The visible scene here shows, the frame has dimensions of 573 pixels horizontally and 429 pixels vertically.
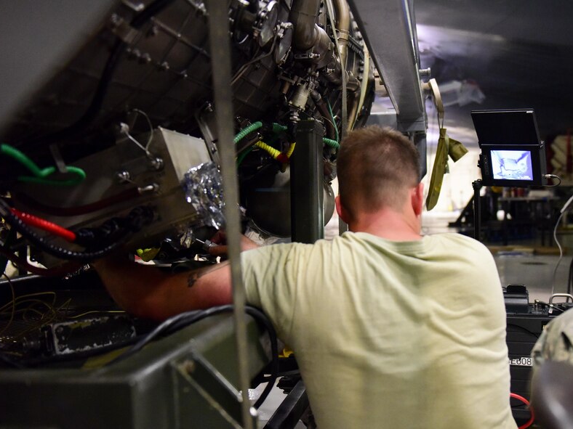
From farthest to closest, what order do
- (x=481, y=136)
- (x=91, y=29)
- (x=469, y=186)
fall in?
(x=469, y=186), (x=481, y=136), (x=91, y=29)

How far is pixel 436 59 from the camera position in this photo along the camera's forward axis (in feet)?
20.6

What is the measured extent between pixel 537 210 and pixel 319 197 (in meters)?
8.40

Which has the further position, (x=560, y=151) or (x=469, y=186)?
(x=469, y=186)

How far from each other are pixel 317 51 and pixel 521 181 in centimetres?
119

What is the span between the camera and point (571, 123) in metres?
8.24

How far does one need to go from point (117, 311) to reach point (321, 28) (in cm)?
96

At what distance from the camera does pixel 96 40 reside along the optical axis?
76 centimetres

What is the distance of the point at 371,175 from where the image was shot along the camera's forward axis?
1045 millimetres

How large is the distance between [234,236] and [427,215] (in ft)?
33.8

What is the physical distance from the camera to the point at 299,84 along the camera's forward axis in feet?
4.94

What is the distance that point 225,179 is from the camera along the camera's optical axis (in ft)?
1.67

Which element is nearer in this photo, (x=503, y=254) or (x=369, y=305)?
(x=369, y=305)

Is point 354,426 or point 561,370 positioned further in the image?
point 354,426

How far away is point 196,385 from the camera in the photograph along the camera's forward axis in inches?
24.2

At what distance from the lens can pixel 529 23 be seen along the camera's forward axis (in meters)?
4.84

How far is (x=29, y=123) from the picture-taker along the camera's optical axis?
0.82 meters

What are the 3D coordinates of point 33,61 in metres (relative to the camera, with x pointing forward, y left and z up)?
(0.72, 0.37, 0.23)

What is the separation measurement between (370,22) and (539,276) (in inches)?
192

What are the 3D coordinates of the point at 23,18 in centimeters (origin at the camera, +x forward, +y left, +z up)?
(71, 38, 29)

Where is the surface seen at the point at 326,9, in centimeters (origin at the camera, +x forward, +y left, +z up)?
(167, -14, 70)

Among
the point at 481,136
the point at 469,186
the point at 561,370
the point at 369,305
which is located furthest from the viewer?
the point at 469,186

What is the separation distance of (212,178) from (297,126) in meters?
0.49
